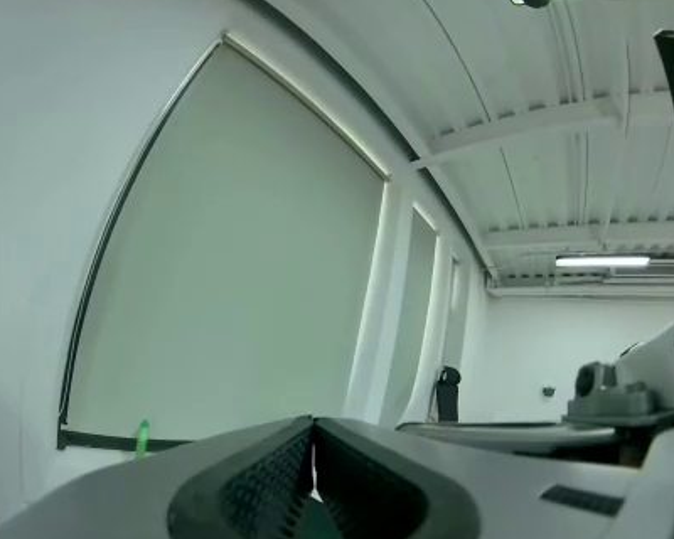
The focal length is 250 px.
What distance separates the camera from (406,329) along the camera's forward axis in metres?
2.25

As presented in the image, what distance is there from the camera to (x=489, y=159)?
2121mm

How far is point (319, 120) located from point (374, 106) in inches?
18.64

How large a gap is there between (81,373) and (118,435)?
0.30 meters

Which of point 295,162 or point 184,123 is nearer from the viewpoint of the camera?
point 184,123

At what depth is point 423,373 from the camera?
2.42 metres

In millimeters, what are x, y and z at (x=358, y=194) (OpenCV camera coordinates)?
(160, -557, 1867)

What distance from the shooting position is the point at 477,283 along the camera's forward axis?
3676 mm

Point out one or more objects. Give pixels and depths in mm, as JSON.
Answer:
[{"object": "large blind", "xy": [230, 261], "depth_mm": 1115}]

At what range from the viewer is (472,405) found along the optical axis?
3.59 meters

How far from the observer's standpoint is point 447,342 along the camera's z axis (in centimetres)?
311.4

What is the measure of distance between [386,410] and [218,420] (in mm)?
1530

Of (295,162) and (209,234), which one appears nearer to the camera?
(209,234)

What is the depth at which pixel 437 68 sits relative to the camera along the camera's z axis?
1.47m

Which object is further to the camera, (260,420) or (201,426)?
(260,420)

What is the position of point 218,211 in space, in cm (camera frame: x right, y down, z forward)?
(-54.1, -27.6, 108.7)

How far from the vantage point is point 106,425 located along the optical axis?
644 millimetres

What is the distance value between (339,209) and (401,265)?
658mm
